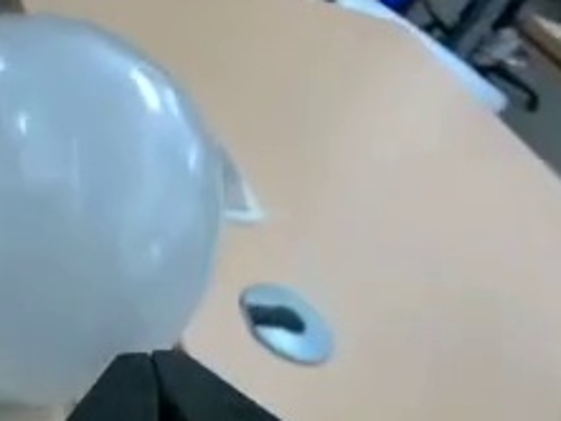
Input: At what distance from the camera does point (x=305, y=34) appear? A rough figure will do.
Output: 47 in
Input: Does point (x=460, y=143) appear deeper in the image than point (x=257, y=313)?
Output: yes
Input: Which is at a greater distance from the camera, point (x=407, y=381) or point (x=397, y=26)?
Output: point (x=397, y=26)
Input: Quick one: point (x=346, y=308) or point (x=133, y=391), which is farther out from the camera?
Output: point (x=346, y=308)
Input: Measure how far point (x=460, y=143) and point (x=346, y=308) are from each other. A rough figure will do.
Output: 20 in
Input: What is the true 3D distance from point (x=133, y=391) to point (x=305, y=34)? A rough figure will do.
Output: 45 in
